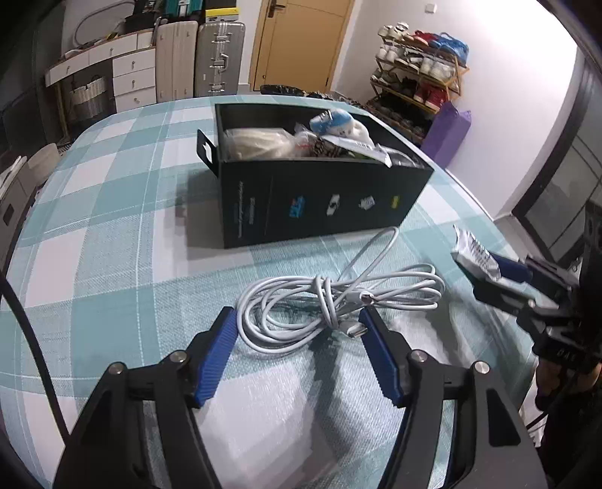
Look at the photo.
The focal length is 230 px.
What is the distance between pixel [144, 258] and pixel [300, 267], measured point to point (millimeters)? A rough figure will do.
120
If you stretched a string from pixel [196, 184] straight to pixel [357, 111], how long would it be (millimeters)? A rough figure will do.
480
What's the spatial distance between pixel [330, 97] and pixel [121, 154] (millimeters)? A rough figure will do.
2486
Please report the distance between the lens and pixel [300, 267]. Report lengths in millimeters. A rough figure will do.
171
How far does pixel [121, 154] lie from the point of view of this shot (millimeters)? A rough figure will do.
224
